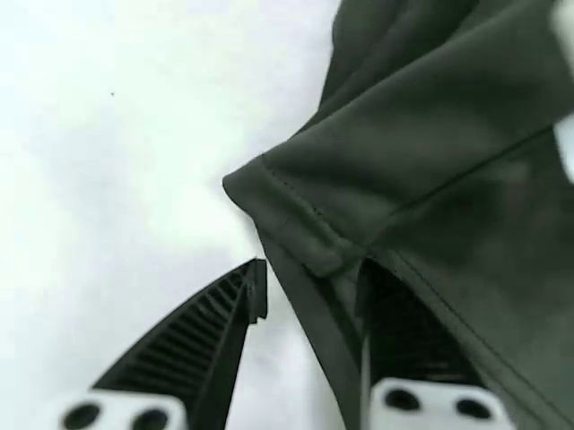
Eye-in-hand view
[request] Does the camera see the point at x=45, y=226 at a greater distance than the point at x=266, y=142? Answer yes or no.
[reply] yes
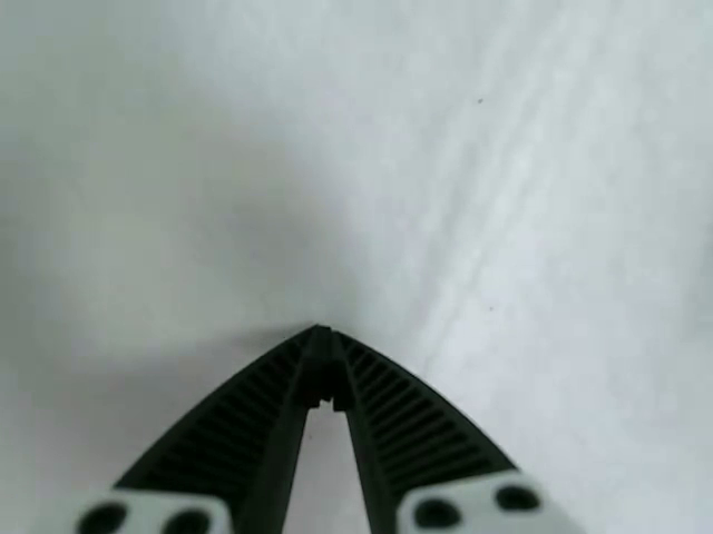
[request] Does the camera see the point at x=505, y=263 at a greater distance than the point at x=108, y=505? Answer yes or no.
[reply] yes
